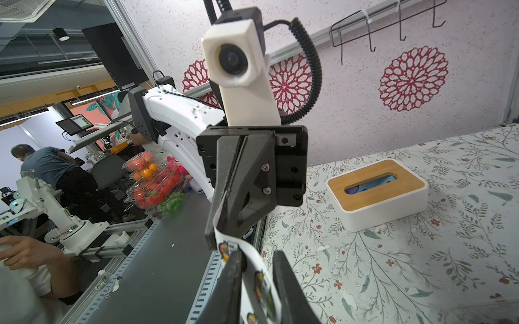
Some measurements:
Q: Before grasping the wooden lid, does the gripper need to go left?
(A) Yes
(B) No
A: (B)
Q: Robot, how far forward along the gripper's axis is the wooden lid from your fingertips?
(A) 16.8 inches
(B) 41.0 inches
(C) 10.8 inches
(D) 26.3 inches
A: (C)
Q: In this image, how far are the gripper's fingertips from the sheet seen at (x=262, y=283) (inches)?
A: 0.7 inches
